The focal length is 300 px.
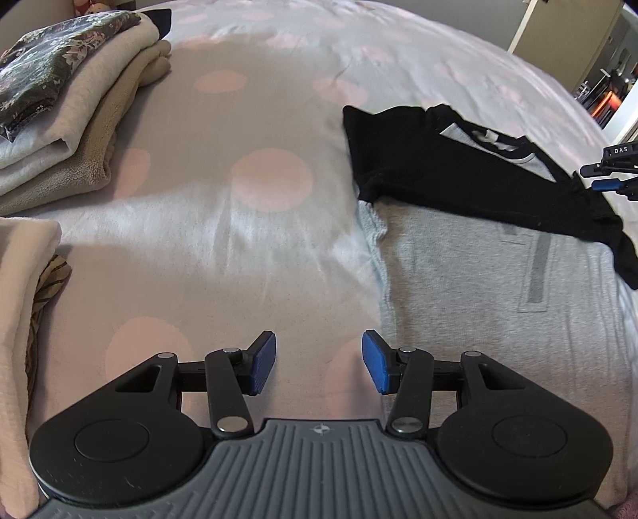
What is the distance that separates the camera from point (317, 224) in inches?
8.90

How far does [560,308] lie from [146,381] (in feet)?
1.073

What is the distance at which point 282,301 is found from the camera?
19.6 cm

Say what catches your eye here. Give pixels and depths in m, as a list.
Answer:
- grey-and-black shirt [470,279]: 0.222 m
- spotted bedsheet [223,248]: 0.207 m

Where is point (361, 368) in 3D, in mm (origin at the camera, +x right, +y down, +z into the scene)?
(26, 64, 182)

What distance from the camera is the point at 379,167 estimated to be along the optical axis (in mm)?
245

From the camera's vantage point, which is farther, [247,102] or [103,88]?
[247,102]

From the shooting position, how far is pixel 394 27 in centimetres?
52.9

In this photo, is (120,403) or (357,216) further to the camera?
(357,216)

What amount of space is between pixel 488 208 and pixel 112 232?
335mm

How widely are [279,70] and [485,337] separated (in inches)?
15.06

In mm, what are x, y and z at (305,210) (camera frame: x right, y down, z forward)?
(-12, -45, 230)

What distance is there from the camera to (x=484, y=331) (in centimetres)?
20.2

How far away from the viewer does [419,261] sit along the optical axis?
0.221 meters

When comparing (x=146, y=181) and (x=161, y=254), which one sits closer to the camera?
(x=161, y=254)

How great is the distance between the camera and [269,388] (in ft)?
0.556

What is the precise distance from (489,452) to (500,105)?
55.4cm

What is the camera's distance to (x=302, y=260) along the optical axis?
0.692ft
